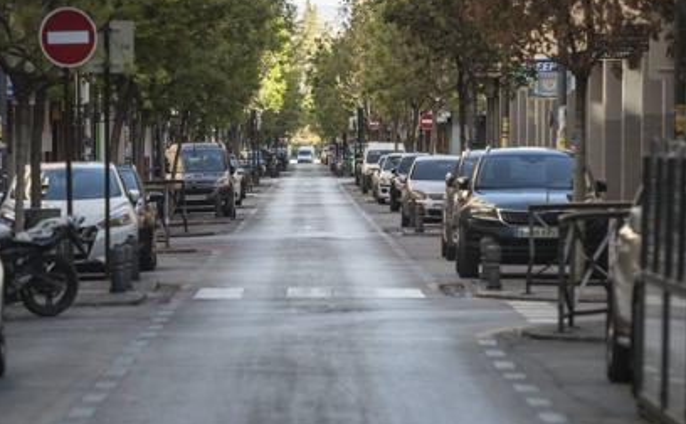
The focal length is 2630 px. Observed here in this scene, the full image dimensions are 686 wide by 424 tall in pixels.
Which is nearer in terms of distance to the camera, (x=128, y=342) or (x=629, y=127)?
(x=128, y=342)

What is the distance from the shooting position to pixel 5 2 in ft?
106

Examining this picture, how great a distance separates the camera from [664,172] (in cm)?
1490

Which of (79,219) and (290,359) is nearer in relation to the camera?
(290,359)

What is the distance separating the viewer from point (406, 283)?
111 feet

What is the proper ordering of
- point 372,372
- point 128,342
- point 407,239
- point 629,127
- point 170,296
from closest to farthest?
1. point 372,372
2. point 128,342
3. point 170,296
4. point 407,239
5. point 629,127

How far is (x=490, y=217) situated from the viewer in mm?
34141

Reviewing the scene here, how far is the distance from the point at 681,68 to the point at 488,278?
12.4ft

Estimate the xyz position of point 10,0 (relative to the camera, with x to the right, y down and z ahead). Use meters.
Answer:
(-4.08, -2.59, 32.29)

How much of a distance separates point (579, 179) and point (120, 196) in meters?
6.87

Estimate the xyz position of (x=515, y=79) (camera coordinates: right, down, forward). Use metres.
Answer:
(4.33, -3.31, 66.02)

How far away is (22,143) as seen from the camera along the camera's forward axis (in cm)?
3355

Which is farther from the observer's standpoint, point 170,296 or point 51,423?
point 170,296

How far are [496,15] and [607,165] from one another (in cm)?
3548

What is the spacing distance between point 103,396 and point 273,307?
10750 millimetres

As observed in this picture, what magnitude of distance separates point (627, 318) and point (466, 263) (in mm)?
16457

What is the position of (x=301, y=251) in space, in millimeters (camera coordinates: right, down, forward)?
(-706, 677, 44991)

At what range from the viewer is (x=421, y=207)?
54394 mm

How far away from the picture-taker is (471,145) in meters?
73.4

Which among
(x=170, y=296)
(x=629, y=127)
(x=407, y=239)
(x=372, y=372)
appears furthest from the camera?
(x=629, y=127)

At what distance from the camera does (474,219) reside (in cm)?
3436

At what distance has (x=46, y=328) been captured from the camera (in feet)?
81.8

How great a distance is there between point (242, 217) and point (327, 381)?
1968 inches
